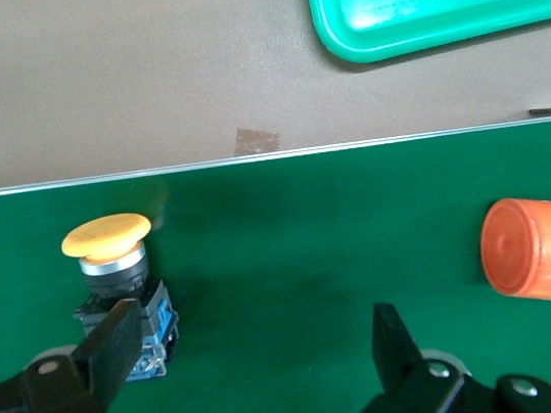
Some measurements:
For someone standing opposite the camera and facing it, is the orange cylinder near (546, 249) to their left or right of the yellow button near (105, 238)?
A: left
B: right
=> A
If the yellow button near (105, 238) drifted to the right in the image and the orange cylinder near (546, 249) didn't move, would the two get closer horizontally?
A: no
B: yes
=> B
